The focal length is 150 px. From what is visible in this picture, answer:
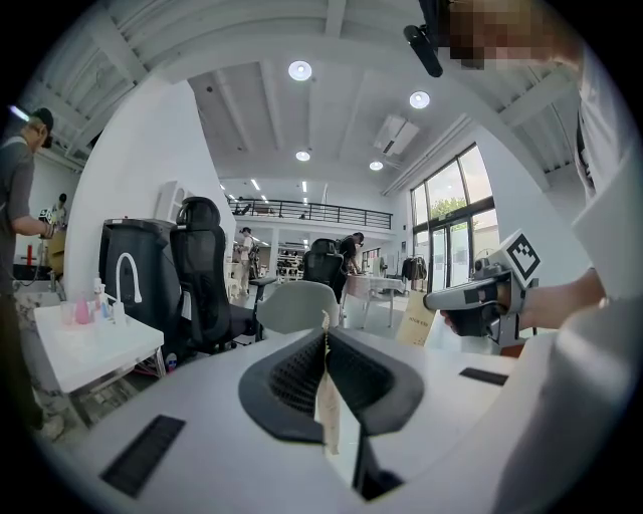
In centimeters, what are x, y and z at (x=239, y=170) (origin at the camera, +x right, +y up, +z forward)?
(-330.7, 347.8, 529.3)

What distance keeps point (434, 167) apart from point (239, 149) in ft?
23.560

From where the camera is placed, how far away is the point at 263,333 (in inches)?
30.64

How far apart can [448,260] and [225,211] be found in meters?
6.199

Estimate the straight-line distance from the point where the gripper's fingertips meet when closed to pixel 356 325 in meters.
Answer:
2.370

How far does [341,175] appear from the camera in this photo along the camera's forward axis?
558.2cm

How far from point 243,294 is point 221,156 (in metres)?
5.900

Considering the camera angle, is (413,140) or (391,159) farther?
(391,159)

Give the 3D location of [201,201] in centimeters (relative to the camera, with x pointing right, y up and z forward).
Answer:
(-60.8, 27.6, 63.4)

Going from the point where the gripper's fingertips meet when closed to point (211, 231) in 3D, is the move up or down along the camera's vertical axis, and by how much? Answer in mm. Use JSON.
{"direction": "up", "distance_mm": 165}

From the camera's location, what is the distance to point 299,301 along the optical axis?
2.057 ft

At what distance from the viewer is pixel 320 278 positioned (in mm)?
1583

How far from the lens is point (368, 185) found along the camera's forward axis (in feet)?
18.734

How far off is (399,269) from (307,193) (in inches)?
186.66

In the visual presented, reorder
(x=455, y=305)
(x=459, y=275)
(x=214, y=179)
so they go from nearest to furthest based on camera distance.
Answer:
(x=455, y=305), (x=214, y=179), (x=459, y=275)

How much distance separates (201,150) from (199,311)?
10.110 feet

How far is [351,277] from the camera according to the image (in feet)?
8.314

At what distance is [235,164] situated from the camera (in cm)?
522.0

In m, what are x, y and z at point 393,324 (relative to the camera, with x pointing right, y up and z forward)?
(1.157, -1.114, 2.175)

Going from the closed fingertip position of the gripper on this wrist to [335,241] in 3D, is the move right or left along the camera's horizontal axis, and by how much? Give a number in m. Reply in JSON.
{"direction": "right", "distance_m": 0.142}

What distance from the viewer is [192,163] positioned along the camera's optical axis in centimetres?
188.8

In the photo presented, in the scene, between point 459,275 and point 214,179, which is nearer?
point 214,179

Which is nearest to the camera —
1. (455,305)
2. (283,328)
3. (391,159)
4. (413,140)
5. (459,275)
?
(455,305)

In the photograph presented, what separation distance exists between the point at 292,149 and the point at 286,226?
3.186 meters

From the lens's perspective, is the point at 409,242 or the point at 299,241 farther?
the point at 299,241

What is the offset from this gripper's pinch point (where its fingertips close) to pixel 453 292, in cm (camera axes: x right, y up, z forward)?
(17.3, 0.2, 5.6)

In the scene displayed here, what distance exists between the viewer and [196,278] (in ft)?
2.172
